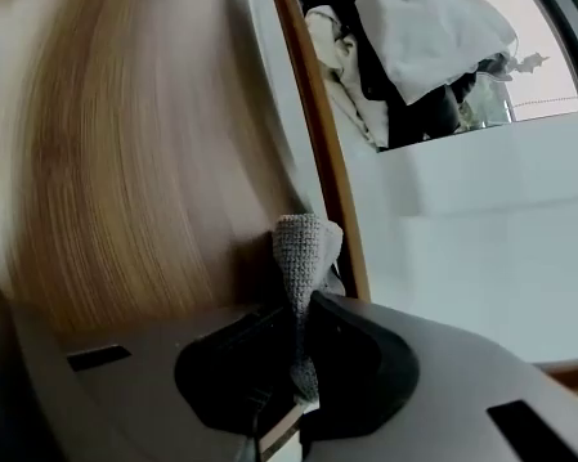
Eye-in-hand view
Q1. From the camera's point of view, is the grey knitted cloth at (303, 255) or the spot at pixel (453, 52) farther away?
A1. It's the spot at pixel (453, 52).

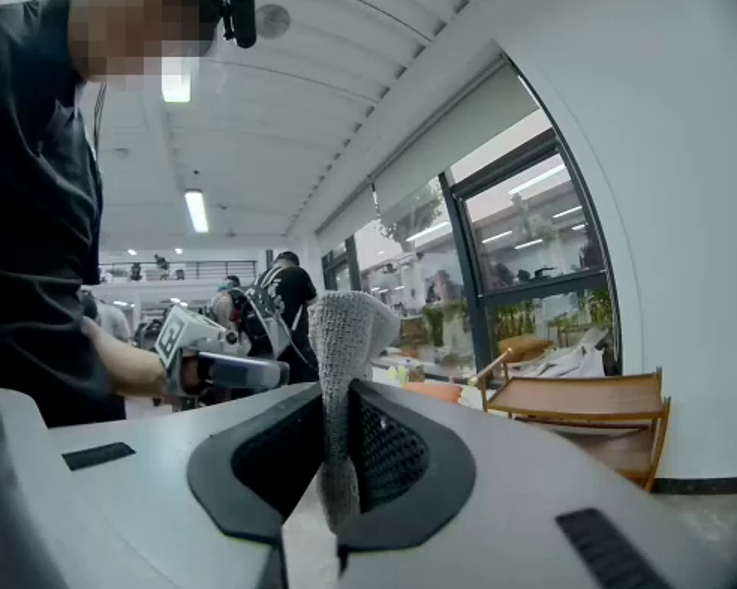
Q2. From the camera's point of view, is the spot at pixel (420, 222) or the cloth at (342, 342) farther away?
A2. It's the spot at pixel (420, 222).

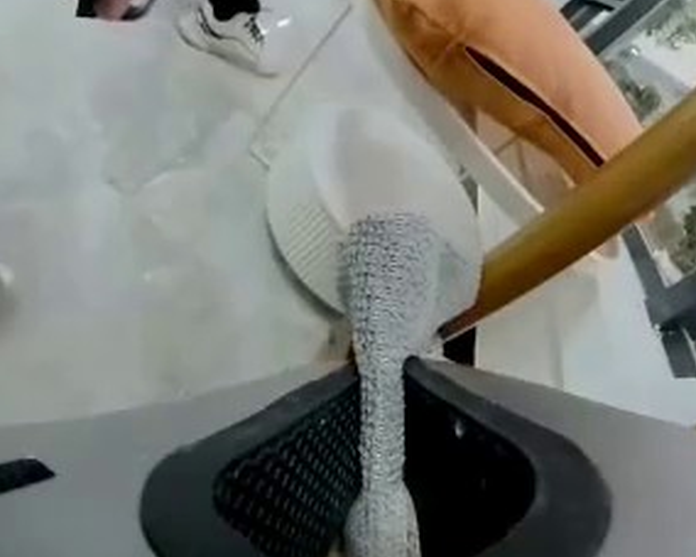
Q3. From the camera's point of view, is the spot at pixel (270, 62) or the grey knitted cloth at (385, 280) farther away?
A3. It's the spot at pixel (270, 62).

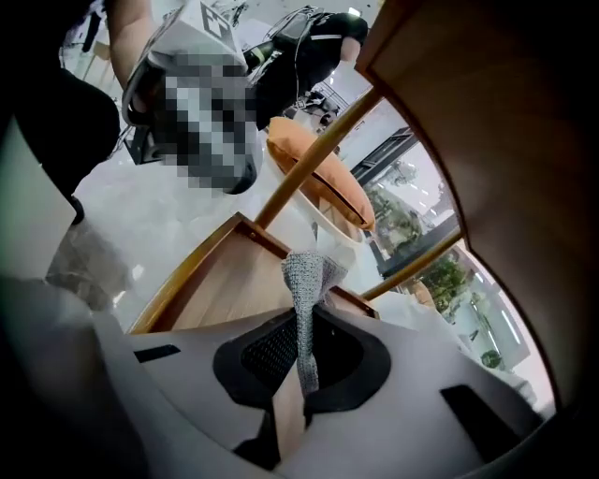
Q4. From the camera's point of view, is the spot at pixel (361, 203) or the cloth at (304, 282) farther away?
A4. It's the spot at pixel (361, 203).

